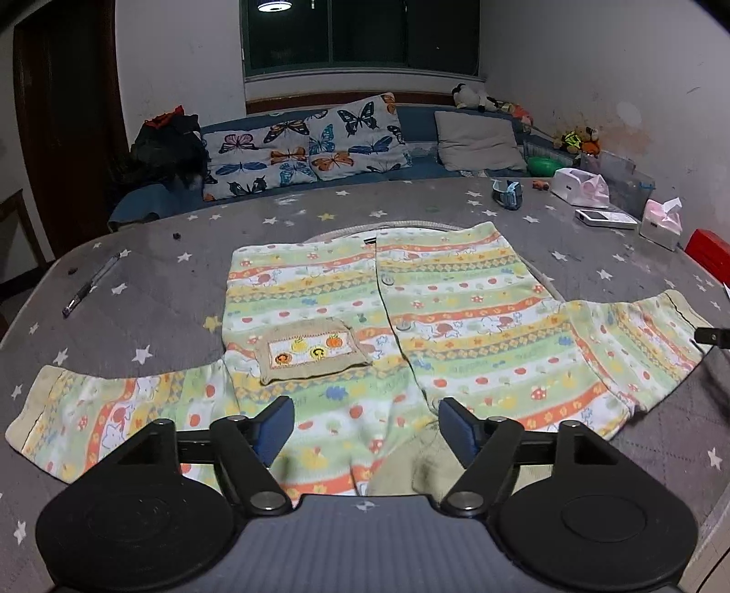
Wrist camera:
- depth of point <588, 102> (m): 1.54
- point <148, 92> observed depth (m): 1.35
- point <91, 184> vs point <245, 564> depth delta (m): 1.49
